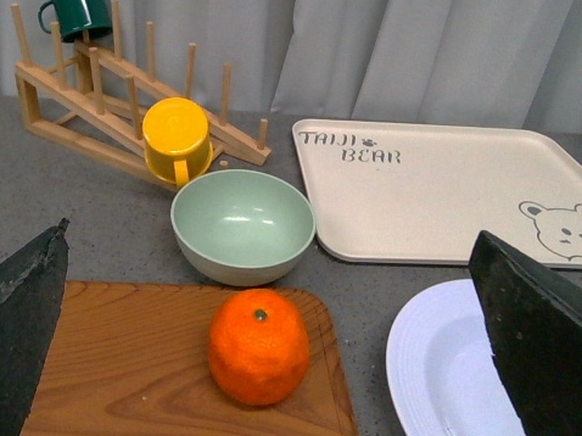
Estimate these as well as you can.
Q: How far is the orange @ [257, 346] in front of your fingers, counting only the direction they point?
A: About 13.6 cm along the axis.
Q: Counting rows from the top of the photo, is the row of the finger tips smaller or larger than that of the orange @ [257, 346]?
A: The row number is smaller for the finger tips.
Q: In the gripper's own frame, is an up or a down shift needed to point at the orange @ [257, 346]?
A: Move the gripper down.
